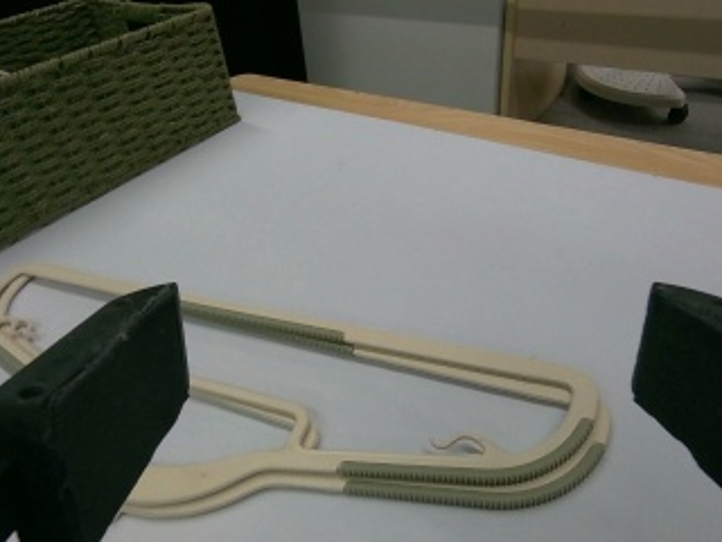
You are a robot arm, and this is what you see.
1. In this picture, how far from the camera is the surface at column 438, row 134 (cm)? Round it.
48cm
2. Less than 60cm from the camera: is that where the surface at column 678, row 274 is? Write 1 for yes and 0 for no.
1
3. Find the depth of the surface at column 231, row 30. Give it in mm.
1378mm
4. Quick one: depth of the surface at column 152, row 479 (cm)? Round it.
23cm
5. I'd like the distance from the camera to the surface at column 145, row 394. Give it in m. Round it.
0.08m
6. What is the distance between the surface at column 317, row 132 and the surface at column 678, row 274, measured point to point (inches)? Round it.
14in
